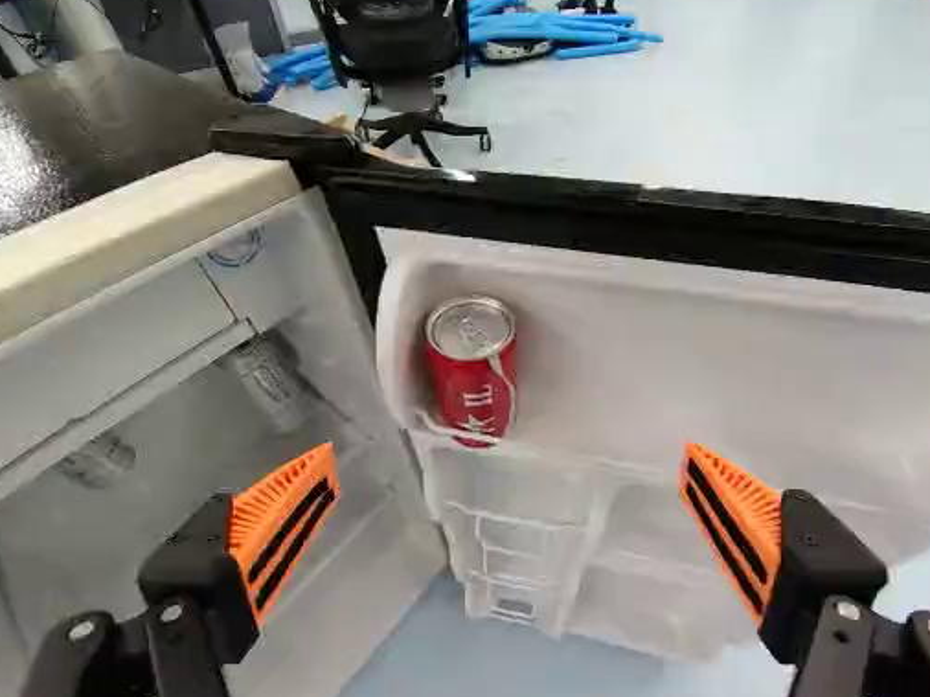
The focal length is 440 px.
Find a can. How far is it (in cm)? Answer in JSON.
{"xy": [469, 365], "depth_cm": 25.3}
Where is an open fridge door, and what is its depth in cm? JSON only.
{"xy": [725, 227], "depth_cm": 21.9}
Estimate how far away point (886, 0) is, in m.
3.869
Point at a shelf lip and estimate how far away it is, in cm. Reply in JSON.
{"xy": [533, 449], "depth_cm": 31.0}
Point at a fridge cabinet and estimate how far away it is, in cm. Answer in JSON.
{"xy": [67, 271], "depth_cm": 19.9}
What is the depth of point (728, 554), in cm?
14.2
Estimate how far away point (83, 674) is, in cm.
9.0
